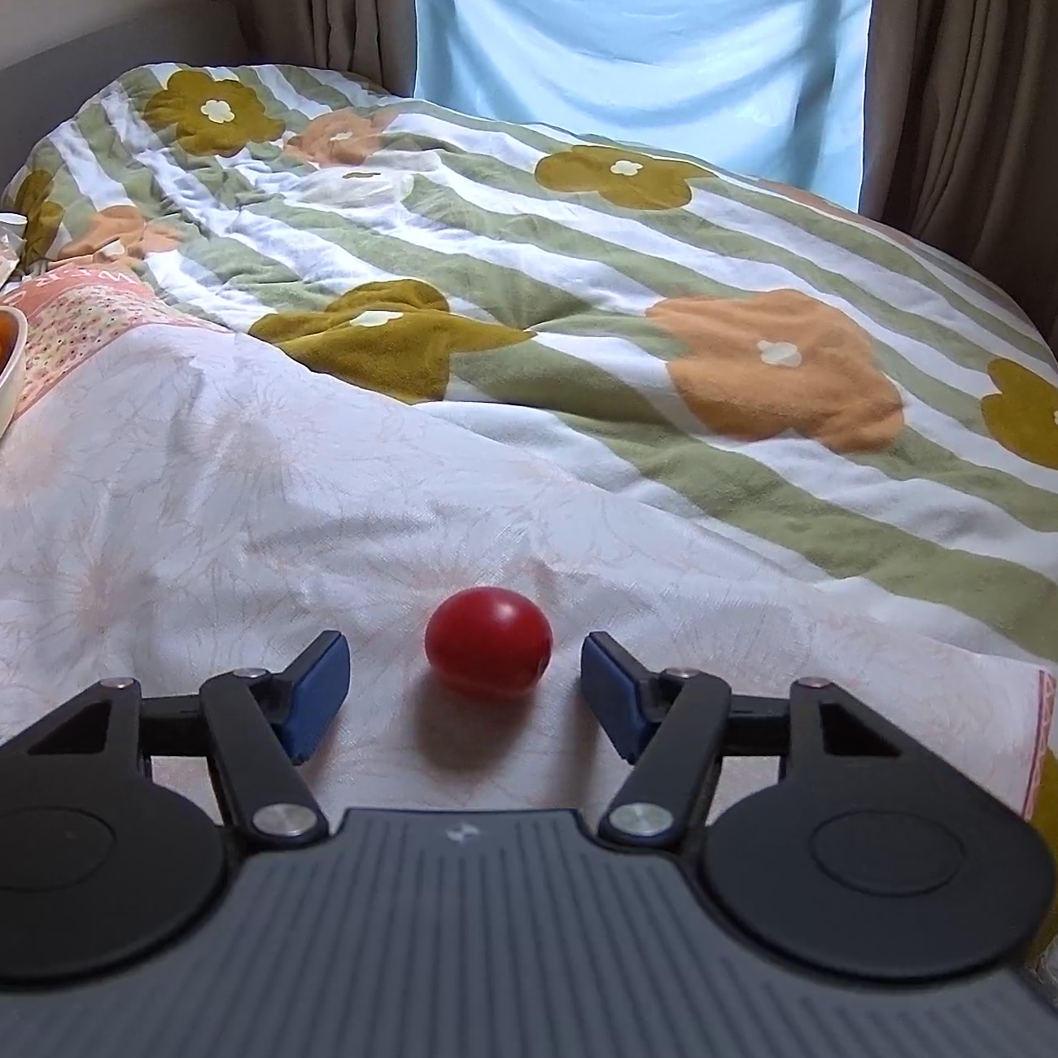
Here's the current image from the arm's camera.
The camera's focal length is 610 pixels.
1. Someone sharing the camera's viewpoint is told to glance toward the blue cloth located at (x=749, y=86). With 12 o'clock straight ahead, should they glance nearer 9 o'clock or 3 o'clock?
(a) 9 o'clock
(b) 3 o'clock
b
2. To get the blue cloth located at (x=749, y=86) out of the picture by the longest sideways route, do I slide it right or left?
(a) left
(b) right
a
